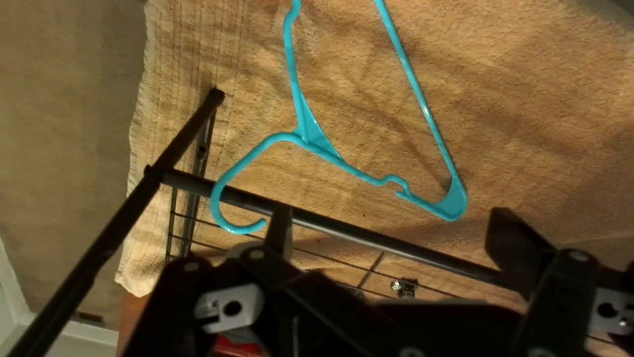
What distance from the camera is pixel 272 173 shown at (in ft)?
1.482

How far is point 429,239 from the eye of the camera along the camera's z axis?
49.7 centimetres

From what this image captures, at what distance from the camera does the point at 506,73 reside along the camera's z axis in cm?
35.2

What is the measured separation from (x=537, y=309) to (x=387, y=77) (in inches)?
12.19

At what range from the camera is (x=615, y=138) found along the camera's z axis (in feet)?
1.259

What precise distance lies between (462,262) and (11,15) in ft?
5.010

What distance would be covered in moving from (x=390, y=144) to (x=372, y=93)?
0.065 m

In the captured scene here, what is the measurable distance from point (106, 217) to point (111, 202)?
4.75 inches

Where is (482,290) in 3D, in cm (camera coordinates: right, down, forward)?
(25.0, 17.0, 55.9)

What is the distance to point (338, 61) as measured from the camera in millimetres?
358

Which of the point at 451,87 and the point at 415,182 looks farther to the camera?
the point at 415,182

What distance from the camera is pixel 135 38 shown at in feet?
3.852

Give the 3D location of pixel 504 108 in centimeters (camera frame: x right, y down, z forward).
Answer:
(19.0, -7.3, 37.4)

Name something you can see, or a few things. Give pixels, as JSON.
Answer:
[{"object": "whole coat hanger", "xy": [314, 137]}]

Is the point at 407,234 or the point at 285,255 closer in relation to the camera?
the point at 285,255

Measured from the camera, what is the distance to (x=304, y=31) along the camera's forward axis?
1.116 ft

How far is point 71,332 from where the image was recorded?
8.015 feet

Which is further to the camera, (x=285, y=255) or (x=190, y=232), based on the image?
(x=190, y=232)
